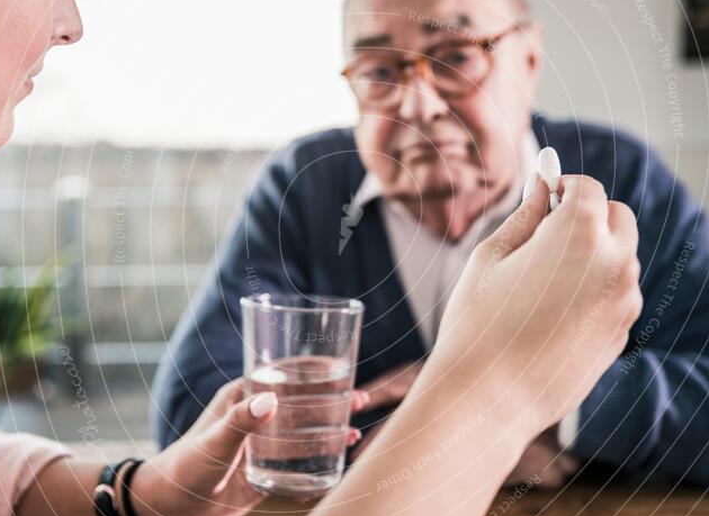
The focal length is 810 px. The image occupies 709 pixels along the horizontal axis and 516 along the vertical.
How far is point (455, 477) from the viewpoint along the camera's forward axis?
33 centimetres

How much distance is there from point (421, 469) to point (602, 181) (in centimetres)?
27

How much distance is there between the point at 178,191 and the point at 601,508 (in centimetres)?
96

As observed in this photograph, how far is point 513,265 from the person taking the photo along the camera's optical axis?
0.33 m

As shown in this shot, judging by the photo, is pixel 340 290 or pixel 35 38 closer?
pixel 35 38

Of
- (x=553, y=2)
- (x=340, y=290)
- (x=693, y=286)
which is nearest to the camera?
(x=693, y=286)

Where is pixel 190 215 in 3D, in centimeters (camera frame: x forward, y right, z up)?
(126, -26, 7)

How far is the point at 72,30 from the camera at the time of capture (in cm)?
37

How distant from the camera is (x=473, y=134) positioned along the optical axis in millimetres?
541

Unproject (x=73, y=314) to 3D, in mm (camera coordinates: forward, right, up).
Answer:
(1263, -441, -88)

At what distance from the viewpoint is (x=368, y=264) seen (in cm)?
59

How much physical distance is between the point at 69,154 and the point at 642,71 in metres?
0.87

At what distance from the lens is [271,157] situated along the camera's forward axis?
26.6 inches

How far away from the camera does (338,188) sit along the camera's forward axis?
64 cm

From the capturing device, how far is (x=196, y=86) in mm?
720

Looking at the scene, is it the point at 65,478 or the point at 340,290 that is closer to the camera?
the point at 65,478

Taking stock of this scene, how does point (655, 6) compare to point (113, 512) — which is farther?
point (655, 6)

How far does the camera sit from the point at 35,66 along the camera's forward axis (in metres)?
0.37

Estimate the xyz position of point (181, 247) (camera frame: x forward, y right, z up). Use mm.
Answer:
(1286, -276, 16)

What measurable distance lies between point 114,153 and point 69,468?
85 cm

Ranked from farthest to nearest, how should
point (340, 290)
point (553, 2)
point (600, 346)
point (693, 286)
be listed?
1. point (553, 2)
2. point (340, 290)
3. point (693, 286)
4. point (600, 346)

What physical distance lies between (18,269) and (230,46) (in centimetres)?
63

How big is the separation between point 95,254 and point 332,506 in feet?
3.26
